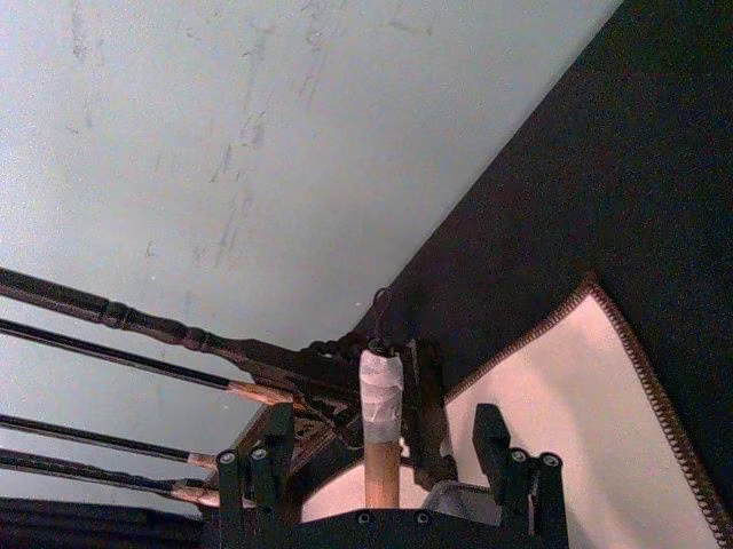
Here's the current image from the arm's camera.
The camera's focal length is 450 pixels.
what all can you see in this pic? a wooden stick with a taped end and a dark loop, some long dark sticks, a dark carved wooden stand, a pale mat with brown stitched edging, a scuffed pale wall and a black gripper.
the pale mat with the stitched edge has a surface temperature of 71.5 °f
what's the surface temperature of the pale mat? 71.5 °f
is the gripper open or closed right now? open
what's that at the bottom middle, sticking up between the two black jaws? a wooden stick with a taped end
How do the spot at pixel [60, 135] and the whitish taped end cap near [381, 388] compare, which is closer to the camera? The whitish taped end cap near [381, 388]
